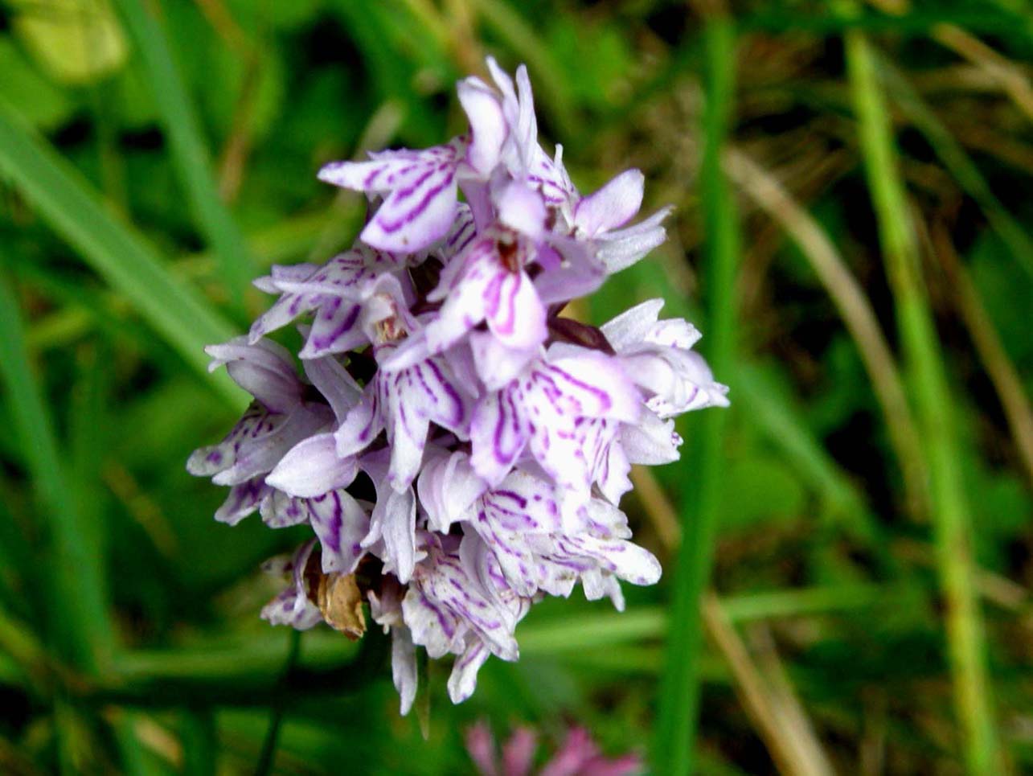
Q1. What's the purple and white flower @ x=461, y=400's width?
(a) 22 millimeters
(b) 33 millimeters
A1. b

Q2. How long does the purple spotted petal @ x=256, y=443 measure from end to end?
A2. 11 millimeters.

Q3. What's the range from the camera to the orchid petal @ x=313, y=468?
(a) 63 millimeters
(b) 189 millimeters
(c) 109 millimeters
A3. c

